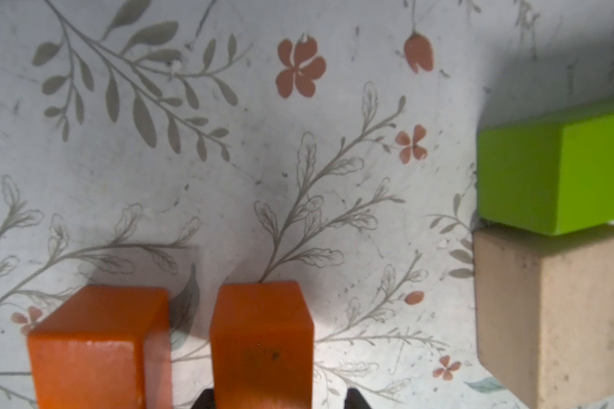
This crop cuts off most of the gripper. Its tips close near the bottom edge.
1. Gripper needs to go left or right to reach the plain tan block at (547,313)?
right
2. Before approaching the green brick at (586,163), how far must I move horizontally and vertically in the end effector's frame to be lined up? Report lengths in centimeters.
8.2 to the right / 7.1 up
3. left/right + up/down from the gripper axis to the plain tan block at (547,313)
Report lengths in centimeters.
8.3 to the right / 2.9 up
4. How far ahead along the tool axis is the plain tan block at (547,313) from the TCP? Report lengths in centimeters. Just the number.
0.7
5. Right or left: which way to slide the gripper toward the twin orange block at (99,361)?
left
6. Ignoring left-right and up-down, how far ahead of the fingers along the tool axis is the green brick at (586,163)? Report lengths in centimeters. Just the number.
1.4
